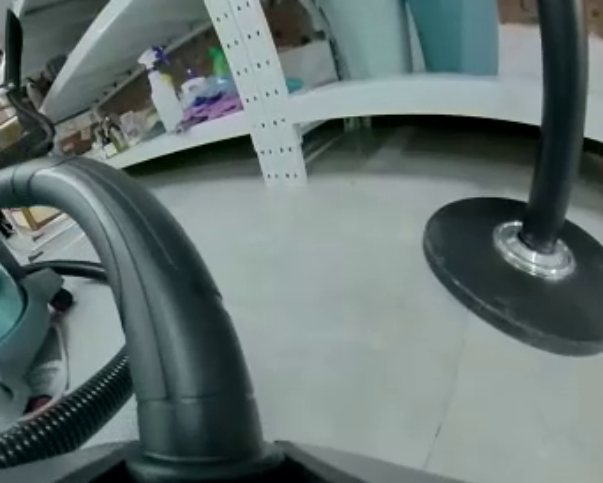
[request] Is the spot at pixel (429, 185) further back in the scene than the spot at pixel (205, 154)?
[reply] no
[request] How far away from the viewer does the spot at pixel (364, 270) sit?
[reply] That's 36.2 cm.
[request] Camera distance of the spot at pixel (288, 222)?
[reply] Approximately 50.4 cm.
